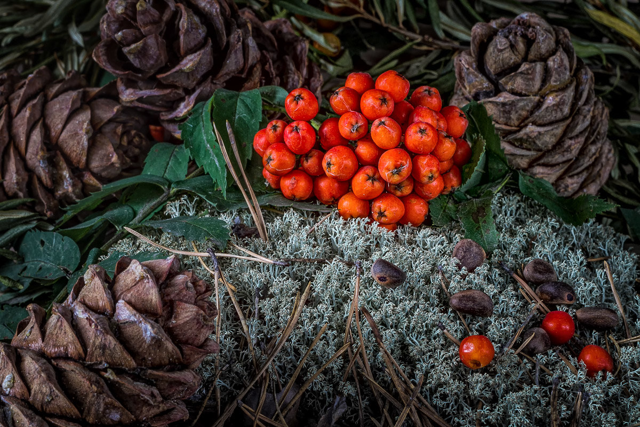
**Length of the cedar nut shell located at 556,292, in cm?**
around 1.2 centimetres

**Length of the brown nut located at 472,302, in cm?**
around 1.3 centimetres

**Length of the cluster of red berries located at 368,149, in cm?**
around 6.9 centimetres

